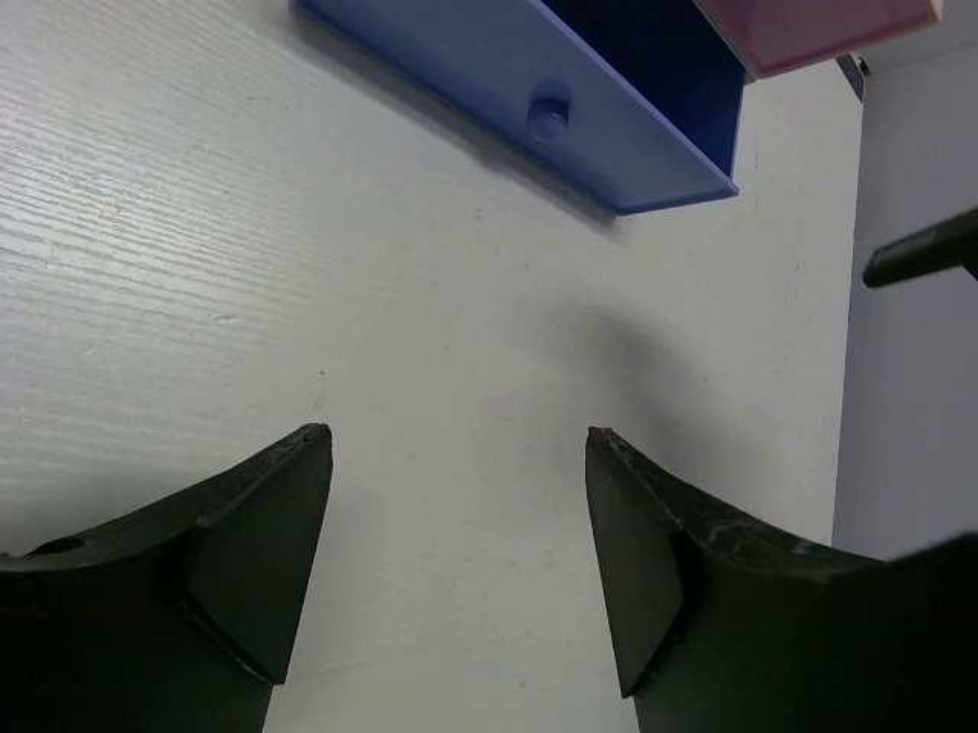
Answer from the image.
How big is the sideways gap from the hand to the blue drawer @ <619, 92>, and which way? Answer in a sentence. I'd say 0.064m to the right.
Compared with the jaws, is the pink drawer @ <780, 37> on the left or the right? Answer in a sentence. I'm going with right.
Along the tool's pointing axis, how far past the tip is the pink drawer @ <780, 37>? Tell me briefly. Still 0.233m.
